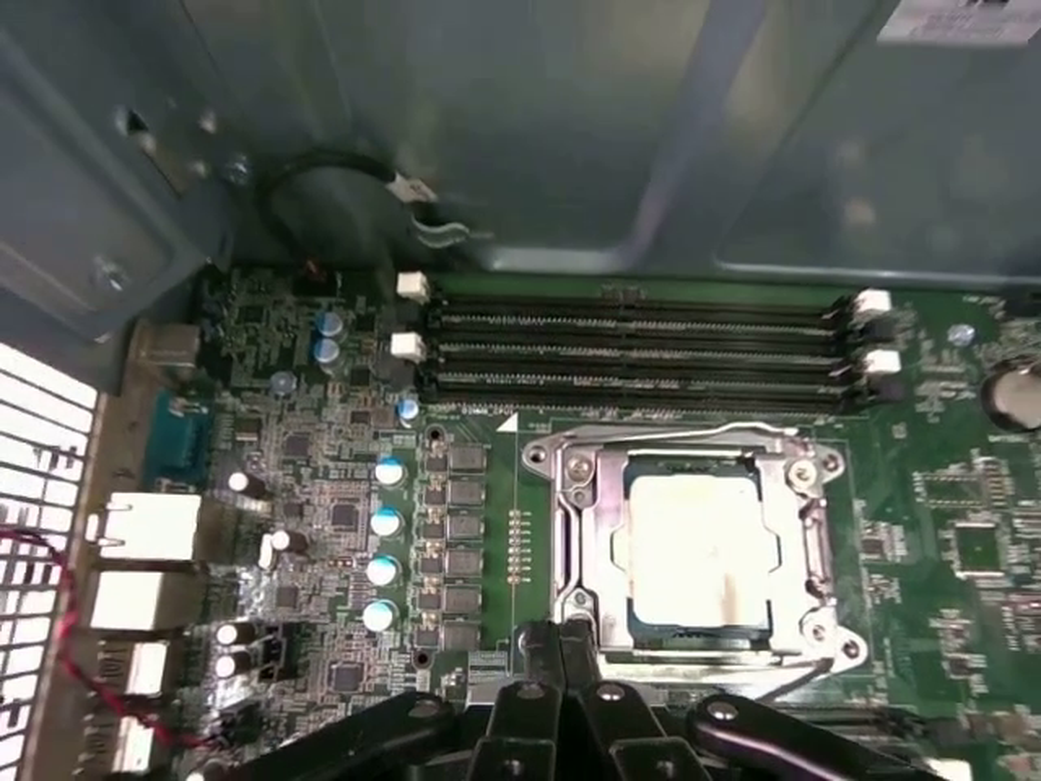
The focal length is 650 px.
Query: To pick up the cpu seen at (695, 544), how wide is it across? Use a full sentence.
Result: A gripper closing on the cpu seen at (695, 544) needs an opening of about 0.050 m.
